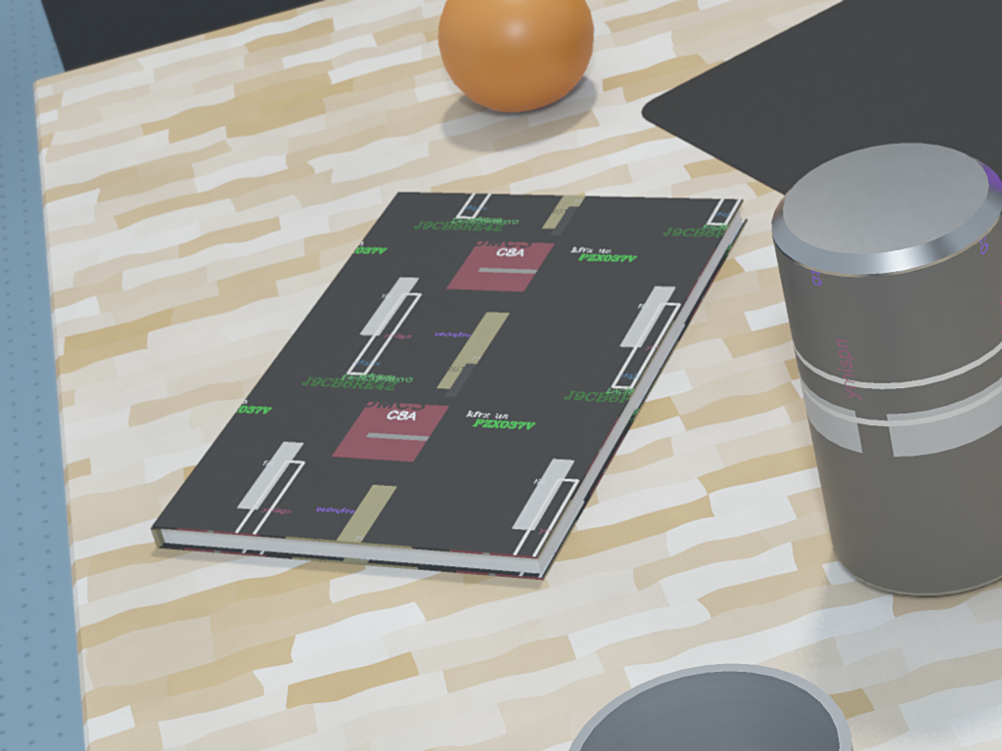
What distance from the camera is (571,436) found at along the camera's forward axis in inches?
37.71

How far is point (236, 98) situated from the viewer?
1233mm

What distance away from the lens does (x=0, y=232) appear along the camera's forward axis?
9.032 ft

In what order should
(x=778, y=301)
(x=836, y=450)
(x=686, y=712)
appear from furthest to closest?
(x=778, y=301), (x=836, y=450), (x=686, y=712)

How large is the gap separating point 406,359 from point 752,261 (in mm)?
129

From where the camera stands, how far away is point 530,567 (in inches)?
36.04

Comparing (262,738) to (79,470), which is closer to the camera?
(262,738)

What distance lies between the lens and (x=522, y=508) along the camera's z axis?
931 millimetres

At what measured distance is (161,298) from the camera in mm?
1108

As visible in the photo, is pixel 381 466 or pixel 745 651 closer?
pixel 745 651

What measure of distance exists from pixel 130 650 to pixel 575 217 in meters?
0.250

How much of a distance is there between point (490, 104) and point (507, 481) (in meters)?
0.251

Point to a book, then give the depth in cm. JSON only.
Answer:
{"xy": [458, 384], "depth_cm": 99.8}

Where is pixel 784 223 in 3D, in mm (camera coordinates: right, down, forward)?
(80, -43, 823)

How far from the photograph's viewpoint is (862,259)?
31.51 inches

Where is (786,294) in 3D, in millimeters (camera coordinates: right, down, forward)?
(81, -23, 832)

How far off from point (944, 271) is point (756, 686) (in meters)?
0.136

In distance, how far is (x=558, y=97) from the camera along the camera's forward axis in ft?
3.789
